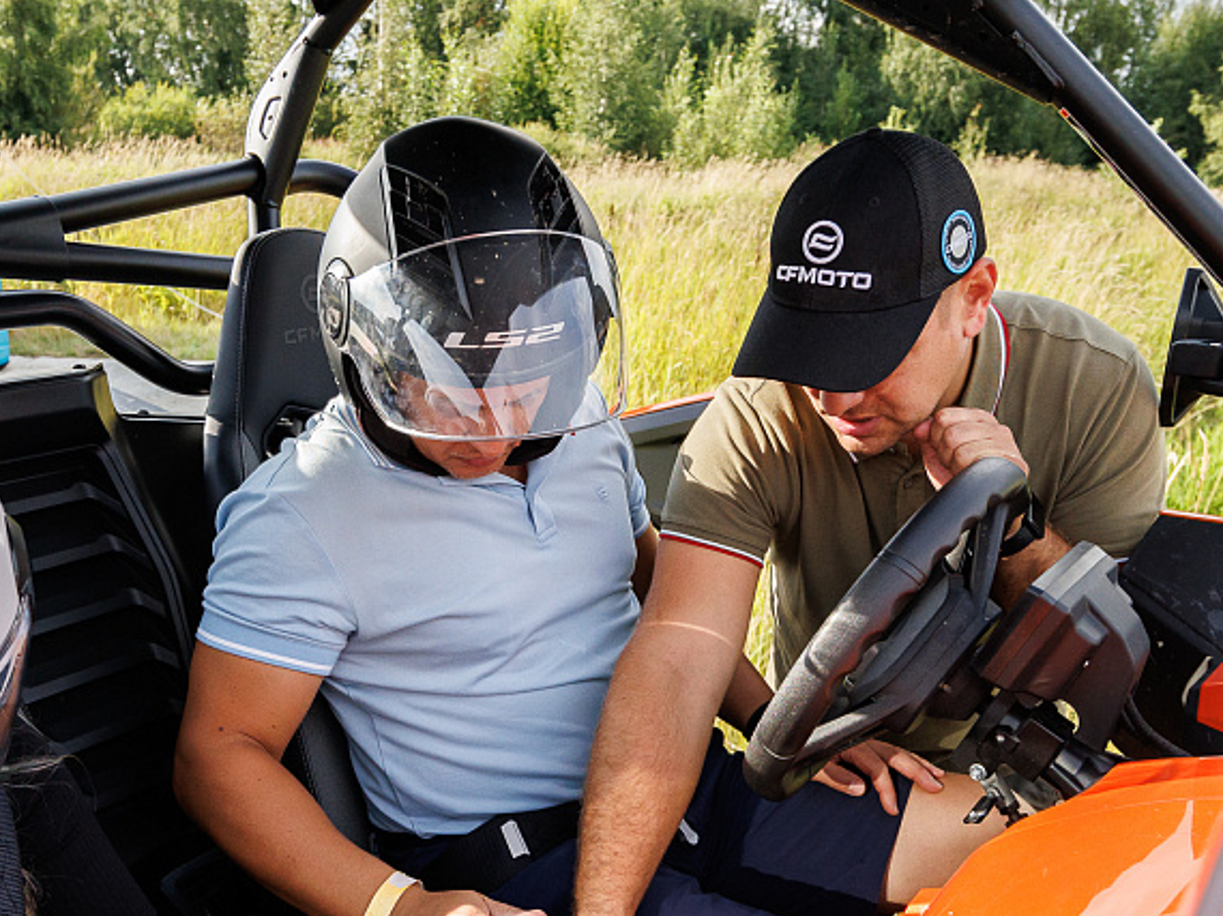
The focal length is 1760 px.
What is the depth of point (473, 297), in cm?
129.6
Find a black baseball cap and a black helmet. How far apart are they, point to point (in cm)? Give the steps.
Black baseball cap: at (861, 260), depth ≈ 133.5 cm
Black helmet: at (468, 294), depth ≈ 129.5 cm
Difference in the image plane ≈ 29.9 cm
Depth difference = 133.5 − 129.5 = 4.0 cm
Straight-line distance = √(difference in the image plane² + depth difference²) = √(29.9² + 4.0²) = 30.2 cm
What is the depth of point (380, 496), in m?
1.381
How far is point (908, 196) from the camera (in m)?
1.330
